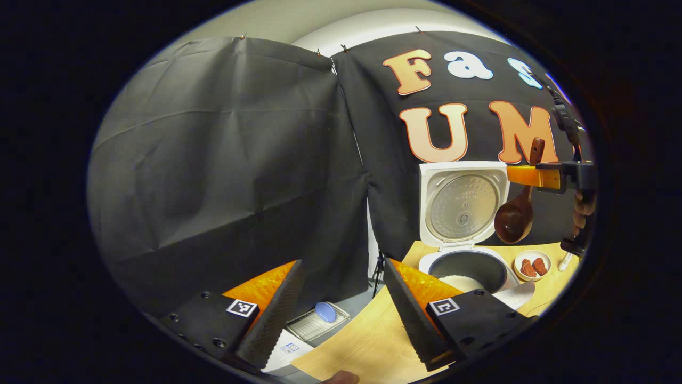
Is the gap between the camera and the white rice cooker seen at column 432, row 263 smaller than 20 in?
yep
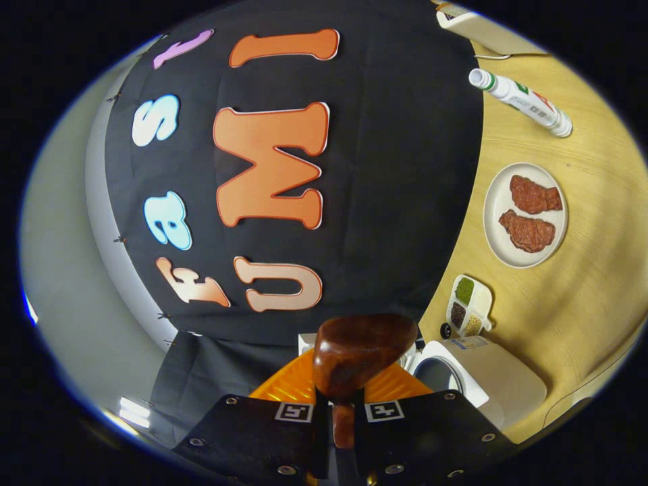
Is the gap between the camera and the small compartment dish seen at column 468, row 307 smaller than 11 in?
nope
